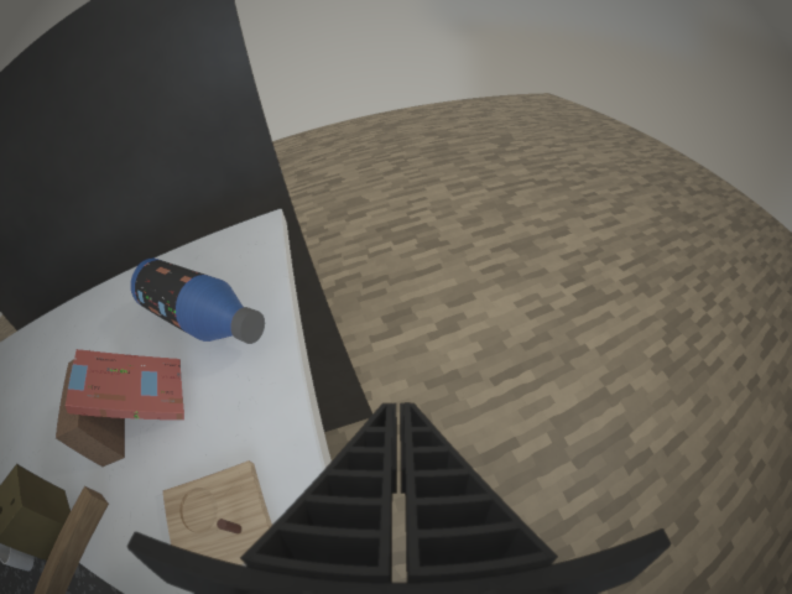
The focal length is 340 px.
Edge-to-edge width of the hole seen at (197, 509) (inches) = 1.4
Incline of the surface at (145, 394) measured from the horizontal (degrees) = 39
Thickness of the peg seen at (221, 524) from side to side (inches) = 0.3
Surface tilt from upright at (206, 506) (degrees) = 90
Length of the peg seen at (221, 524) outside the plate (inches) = 0.8
